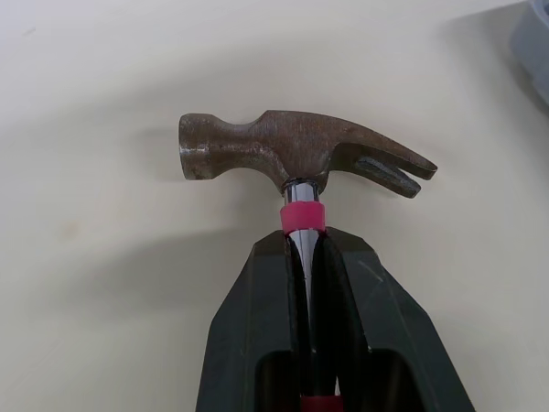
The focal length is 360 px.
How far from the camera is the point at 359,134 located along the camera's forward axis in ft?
0.349

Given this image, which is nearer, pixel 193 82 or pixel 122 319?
pixel 122 319

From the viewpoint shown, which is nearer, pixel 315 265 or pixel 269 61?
pixel 315 265

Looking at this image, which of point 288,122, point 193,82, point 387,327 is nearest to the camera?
point 387,327

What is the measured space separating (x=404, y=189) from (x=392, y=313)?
0.055 meters

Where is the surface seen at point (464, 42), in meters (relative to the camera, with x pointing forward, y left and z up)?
(0.142, -0.076, 0.065)

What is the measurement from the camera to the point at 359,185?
0.396ft

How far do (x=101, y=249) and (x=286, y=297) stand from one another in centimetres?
6.9

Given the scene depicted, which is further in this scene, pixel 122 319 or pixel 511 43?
pixel 511 43

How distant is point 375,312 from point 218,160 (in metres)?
0.061

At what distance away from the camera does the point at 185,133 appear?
0.103 m

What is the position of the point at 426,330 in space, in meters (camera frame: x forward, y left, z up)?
(0.062, -0.027, -0.022)

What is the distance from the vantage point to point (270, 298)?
0.066 m

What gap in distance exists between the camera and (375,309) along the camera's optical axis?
0.063 meters

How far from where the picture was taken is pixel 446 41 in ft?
0.467

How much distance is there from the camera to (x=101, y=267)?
0.345 ft

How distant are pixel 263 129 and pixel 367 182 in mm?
41

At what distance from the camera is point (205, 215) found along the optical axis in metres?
0.114

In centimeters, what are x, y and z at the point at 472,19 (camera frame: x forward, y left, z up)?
(14.7, -8.2, 7.7)

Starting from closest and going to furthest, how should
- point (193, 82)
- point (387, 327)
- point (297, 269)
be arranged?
point (387, 327) → point (297, 269) → point (193, 82)

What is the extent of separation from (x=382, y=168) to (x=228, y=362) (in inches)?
2.90

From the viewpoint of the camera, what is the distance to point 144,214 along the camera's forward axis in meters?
0.113
